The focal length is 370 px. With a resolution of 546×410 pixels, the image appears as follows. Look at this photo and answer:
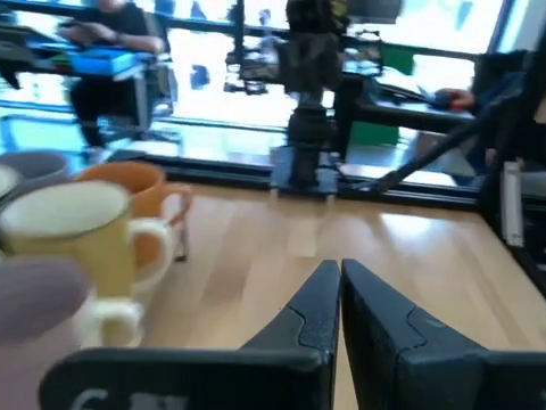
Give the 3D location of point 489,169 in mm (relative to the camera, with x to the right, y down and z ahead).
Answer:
(420, -70, 679)

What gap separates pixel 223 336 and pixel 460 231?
1.532 ft

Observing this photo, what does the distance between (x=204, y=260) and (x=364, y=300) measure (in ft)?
1.535

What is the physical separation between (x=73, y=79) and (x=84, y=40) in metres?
0.411

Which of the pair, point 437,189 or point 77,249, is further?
point 437,189

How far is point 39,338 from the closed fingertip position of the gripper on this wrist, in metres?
0.203

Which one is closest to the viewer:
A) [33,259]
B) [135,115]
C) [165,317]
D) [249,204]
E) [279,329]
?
[279,329]

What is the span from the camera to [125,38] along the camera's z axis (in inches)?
90.03

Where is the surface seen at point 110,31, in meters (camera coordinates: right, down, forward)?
(-0.935, -1.007, 2.211)

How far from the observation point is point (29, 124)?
2.820m

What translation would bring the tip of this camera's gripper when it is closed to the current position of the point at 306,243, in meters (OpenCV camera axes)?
(0.035, 0.040, 0.469)

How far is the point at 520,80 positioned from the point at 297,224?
0.462m

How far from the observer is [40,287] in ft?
0.878

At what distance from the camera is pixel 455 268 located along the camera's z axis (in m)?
0.546

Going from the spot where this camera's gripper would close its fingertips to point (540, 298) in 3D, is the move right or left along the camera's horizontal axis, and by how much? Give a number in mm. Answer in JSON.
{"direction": "right", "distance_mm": 366}

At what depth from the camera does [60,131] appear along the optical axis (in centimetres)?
274.8

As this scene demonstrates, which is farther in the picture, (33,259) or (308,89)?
(308,89)

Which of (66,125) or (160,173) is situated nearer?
(160,173)

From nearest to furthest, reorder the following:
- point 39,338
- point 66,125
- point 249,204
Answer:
point 39,338 < point 249,204 < point 66,125

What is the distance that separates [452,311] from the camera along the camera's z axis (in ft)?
1.519

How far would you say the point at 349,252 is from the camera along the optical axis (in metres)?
0.563

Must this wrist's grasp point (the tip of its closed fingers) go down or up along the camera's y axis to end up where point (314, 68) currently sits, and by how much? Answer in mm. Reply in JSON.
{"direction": "up", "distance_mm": 181}

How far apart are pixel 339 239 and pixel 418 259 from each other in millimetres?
127

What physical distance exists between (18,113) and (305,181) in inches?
123.33

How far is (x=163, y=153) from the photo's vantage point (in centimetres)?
77.2

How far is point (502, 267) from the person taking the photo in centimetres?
55.6

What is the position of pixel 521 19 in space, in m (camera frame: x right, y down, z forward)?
(1.871, -1.395, 2.616)
